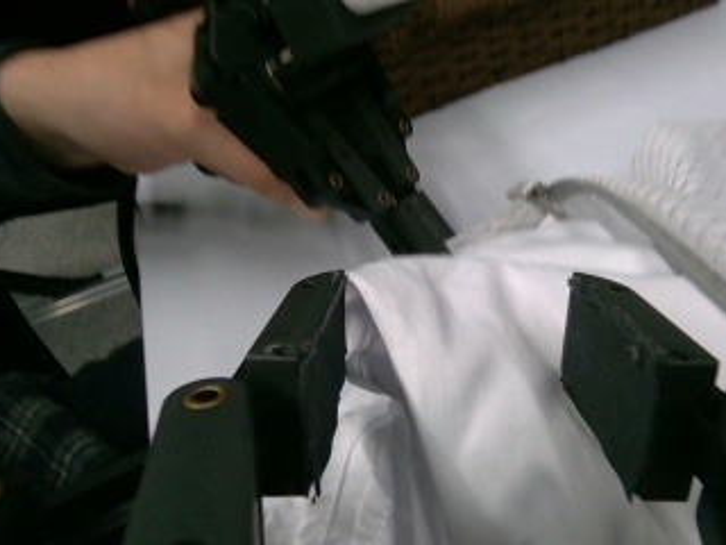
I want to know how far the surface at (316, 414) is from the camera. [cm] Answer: 7.6 cm.
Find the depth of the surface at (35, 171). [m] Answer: 0.247 m.
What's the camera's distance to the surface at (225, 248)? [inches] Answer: 11.8 in.
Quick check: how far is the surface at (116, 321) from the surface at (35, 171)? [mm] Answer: 1085 mm.
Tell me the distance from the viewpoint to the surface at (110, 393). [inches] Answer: 12.6 in.
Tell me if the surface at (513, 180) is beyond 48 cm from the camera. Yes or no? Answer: No.
